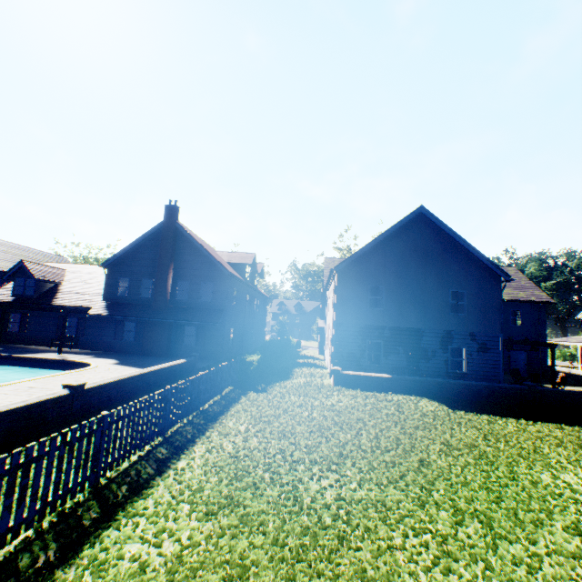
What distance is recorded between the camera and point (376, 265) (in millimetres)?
18953

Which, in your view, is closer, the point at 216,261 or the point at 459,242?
the point at 459,242

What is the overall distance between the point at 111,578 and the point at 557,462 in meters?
10.3

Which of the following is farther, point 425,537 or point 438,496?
point 438,496

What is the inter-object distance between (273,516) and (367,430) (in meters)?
5.26

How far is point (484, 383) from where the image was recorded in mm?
15297

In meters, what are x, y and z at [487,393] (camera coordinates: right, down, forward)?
(10.27, 5.34, 15.18)

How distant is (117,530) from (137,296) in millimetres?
21862

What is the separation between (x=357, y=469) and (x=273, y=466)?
1911 millimetres

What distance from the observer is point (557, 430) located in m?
10.9

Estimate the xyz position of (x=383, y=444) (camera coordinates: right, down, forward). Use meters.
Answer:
(2.61, 4.34, 8.24)

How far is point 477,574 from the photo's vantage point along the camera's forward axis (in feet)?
12.9

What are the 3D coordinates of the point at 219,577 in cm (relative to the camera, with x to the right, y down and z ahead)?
(-90, 361, 366)

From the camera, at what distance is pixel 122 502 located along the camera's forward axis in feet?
16.1

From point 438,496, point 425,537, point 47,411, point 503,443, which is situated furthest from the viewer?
point 503,443

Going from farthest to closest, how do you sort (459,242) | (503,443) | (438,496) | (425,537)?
(459,242), (503,443), (438,496), (425,537)

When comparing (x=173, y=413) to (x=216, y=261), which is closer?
(x=173, y=413)

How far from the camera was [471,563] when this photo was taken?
13.4 ft

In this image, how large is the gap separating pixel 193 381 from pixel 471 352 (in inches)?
653

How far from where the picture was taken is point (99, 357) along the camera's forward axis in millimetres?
19969

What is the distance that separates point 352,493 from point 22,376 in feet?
72.5

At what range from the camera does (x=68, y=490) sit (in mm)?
4770

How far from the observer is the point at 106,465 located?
5.64 meters
